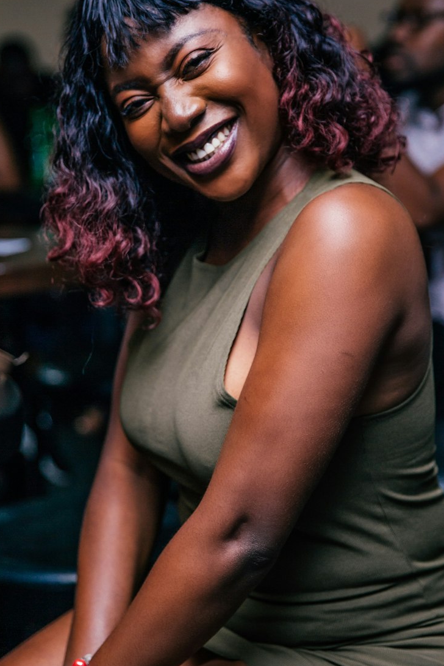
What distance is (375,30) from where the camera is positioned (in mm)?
5908

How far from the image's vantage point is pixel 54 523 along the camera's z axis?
61.7 inches

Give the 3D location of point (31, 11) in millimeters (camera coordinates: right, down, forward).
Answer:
(-1349, -2273, 6549)

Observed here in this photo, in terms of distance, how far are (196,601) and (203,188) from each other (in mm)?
489

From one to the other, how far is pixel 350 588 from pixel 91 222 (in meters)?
0.60

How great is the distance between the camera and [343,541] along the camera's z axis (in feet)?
3.55

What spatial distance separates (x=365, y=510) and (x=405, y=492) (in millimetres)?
60

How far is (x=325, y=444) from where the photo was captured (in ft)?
3.22

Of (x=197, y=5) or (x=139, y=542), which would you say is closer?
(x=197, y=5)

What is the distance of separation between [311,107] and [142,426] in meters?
0.45

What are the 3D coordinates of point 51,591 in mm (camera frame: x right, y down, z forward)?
(-254, 385, 1395)

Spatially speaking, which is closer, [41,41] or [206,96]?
[206,96]

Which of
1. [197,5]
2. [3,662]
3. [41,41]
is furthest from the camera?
[41,41]

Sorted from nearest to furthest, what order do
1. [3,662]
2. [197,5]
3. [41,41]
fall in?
1. [197,5]
2. [3,662]
3. [41,41]

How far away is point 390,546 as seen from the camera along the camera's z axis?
1.09m

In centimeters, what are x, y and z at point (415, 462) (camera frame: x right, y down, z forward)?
(23, 15, 109)

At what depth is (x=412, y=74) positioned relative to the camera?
2.63 m

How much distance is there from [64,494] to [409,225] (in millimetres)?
938

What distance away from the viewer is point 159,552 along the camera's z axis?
4.67ft

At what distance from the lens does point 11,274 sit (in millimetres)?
2190

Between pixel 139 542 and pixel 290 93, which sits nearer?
pixel 290 93

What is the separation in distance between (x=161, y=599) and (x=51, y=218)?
580mm

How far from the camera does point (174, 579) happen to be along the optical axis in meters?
1.00
